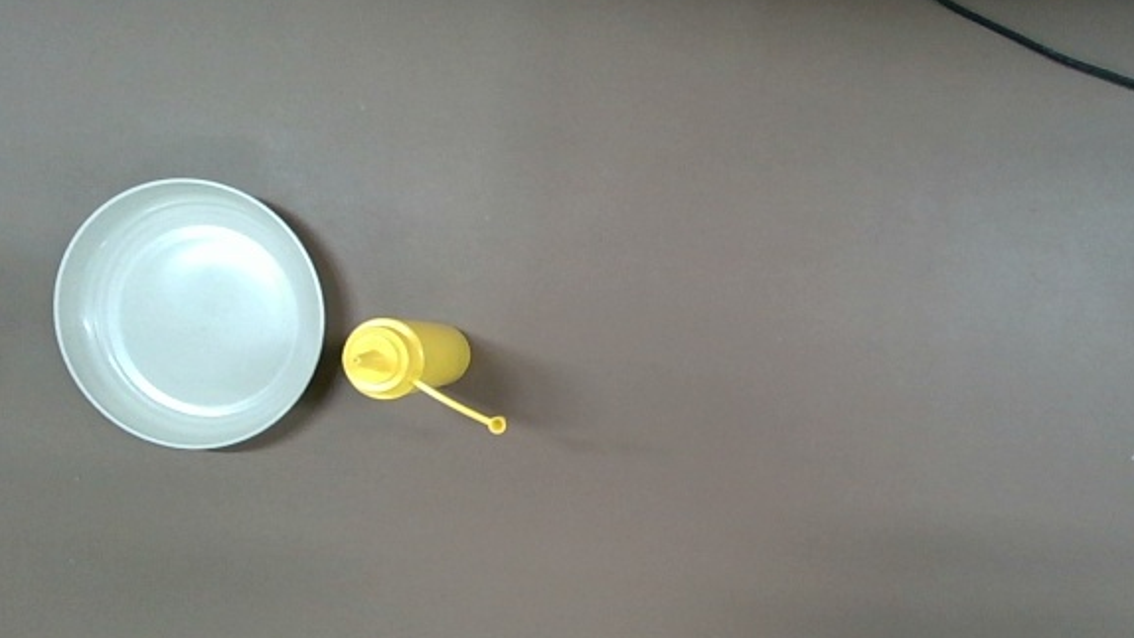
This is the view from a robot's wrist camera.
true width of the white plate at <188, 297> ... 19.7 cm
